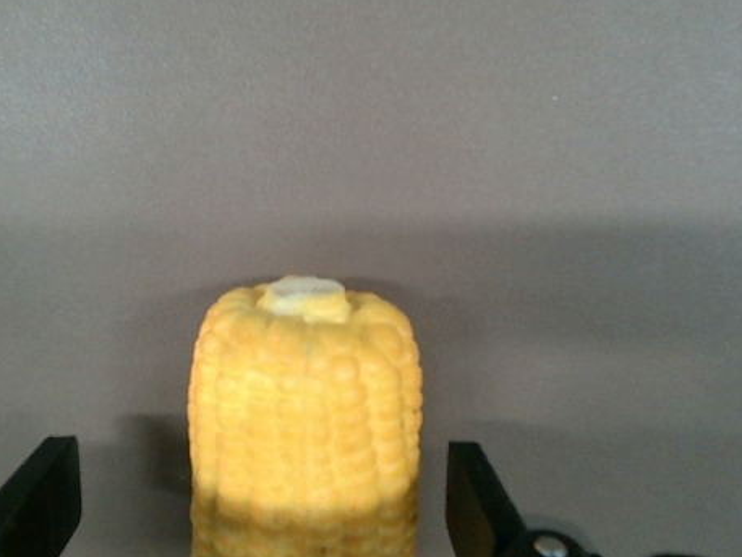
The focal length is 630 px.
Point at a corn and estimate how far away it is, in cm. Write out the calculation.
Location: (303, 394)
Edges: (191, 445), (418, 445)
Apparent span = 418 - 191 = 227 px
Actual span ≈ 4.7 cm
Distance = focal length * actual span / apparent span = 630 * 4.7 / 227 = 13.0 cm
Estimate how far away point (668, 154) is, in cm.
15.3
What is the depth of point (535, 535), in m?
0.108
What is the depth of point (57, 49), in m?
0.156
